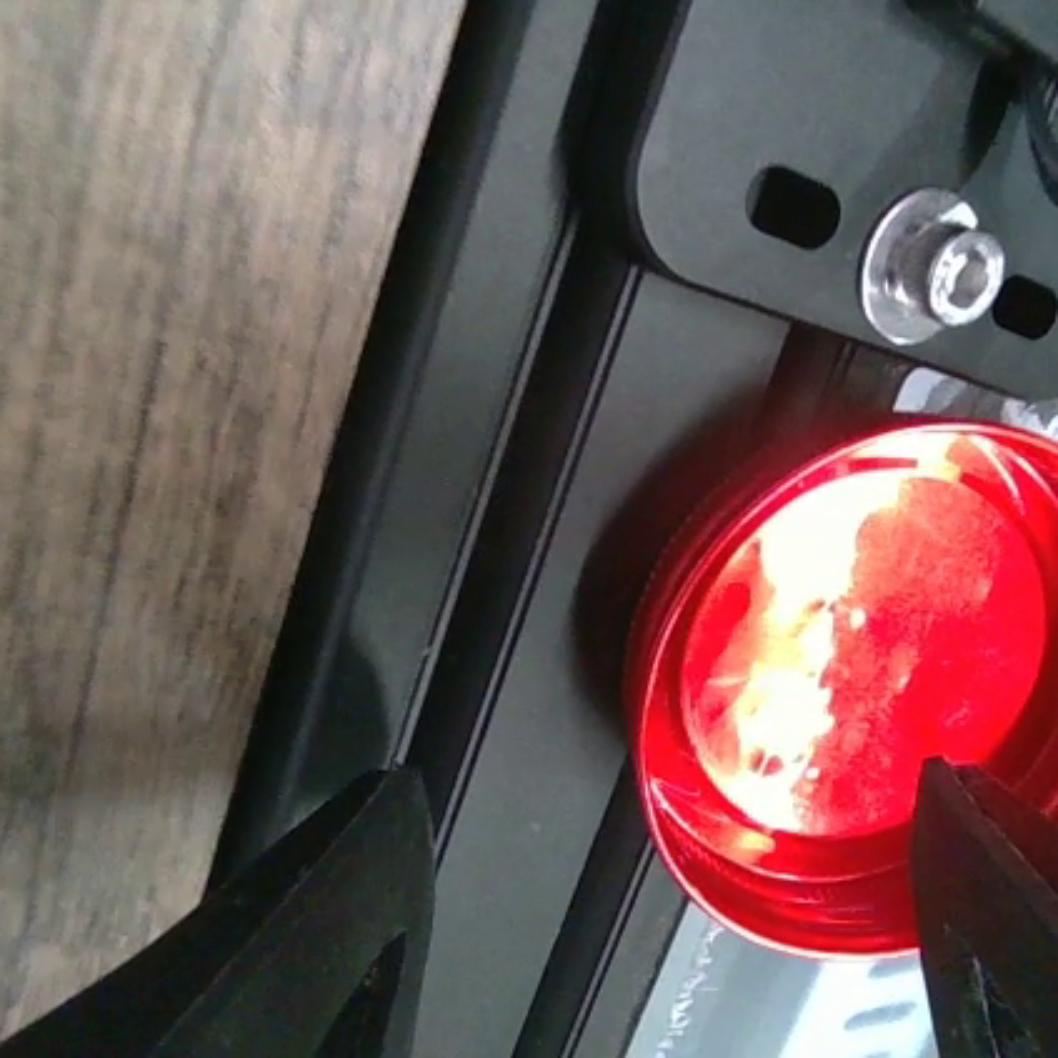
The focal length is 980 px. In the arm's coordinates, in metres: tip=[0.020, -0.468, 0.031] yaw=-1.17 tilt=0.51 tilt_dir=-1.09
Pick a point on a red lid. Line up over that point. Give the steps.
Red lid: at (944, 589)
Where the gripper would land: (618, 753)
Offset right in the picture ≈ 0.045 m
Offset up in the picture ≈ 0.008 m
Picture right, in the arm's axes = (cos(yaw), sin(yaw)) = (cos(-1.17), sin(-1.17)) = (0.390, -0.921)
Picture up, in the arm's axes = (-sin(yaw), cos(yaw)) = (0.921, 0.390)
Move = offset right × picture right + offset up × picture up = 0.045 × (0.390, -0.921) + 0.008 × (0.921, 0.390) = (0.025, -0.038) m
Target = tip + move = (0.020, -0.468) + (0.025, -0.038) = (0.045, -0.506) m
Length of the move = √(0.025² + (-0.038)²) = 0.045 m
Lined up to begin with (within 0.02 m)? 0.045 ≥ 0.02, so no
